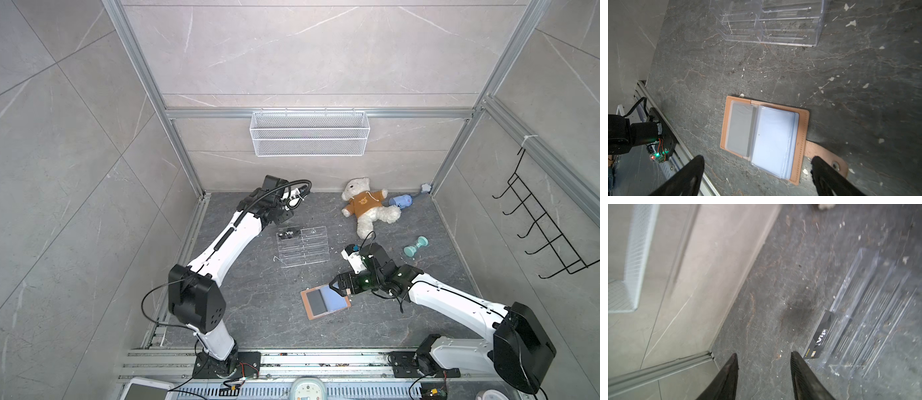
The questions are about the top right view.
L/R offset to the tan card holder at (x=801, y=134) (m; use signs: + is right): +0.065
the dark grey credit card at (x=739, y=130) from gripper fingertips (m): 0.121
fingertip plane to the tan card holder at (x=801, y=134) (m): 0.060
